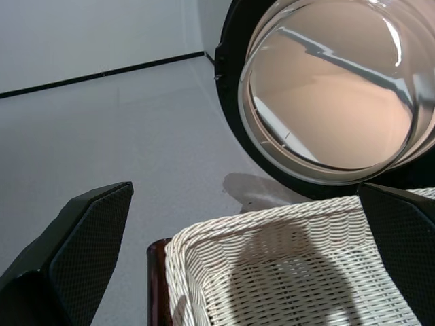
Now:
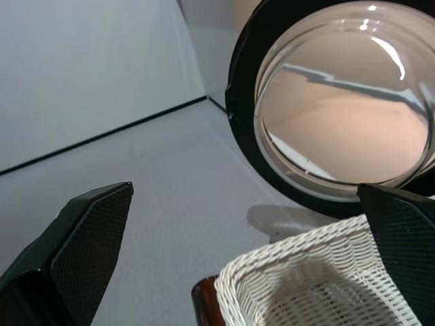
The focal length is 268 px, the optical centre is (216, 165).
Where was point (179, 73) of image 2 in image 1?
[178, 22]
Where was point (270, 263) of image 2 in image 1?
[226, 234]
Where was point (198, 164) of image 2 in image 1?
[184, 123]
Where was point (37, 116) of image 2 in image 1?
[17, 44]
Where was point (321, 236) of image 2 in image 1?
[281, 215]
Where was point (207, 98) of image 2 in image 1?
[205, 54]
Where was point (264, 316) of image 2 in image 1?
[212, 282]
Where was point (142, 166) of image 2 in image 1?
[126, 116]
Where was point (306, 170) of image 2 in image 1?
[283, 144]
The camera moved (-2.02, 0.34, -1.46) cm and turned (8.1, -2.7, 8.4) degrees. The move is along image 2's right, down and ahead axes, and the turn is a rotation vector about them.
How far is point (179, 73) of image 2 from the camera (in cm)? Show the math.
Match in image 1: (178, 22)
Lens distortion: small
Corrected for the turn = (178, 22) rotated by (-8.1, 2.7, -8.4) degrees = (176, 74)
Shift in x = 176 - 179 = -3 px, too small to triangulate
Depth ≈ 173.0 cm
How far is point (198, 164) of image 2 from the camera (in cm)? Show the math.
Match in image 1: (184, 123)
Lens distortion: small
Corrected for the turn = (184, 123) rotated by (-8.1, 2.7, -8.4) degrees = (194, 165)
Shift in x = 194 - 198 = -4 px, too small to triangulate
Depth ≈ 122.3 cm
